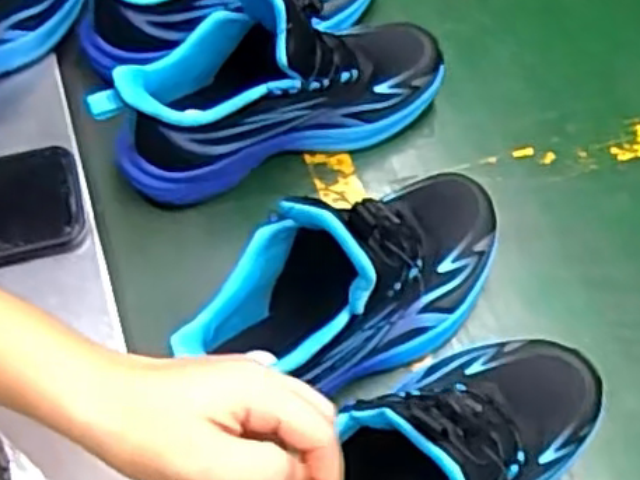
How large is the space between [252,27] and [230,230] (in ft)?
0.467

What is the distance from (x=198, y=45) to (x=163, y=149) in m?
0.085

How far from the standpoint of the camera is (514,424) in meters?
0.486

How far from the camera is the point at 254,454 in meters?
0.340

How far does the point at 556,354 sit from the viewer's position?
52.5 centimetres

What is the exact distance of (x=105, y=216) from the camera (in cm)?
60.4

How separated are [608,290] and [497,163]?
0.119 m

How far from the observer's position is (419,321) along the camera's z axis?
544 millimetres

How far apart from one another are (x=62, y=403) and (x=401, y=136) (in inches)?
14.73

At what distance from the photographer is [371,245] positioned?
1.462 ft

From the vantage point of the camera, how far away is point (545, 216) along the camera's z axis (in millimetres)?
628

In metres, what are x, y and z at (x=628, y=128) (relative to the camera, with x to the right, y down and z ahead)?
(0.234, -0.086, 0.664)

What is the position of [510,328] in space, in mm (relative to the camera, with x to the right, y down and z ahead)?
(127, 58, 591)

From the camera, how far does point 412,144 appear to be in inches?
25.55

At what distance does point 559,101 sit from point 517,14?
0.089m

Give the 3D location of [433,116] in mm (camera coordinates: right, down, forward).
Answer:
(86, -94, 658)

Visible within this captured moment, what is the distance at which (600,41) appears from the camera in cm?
70.4
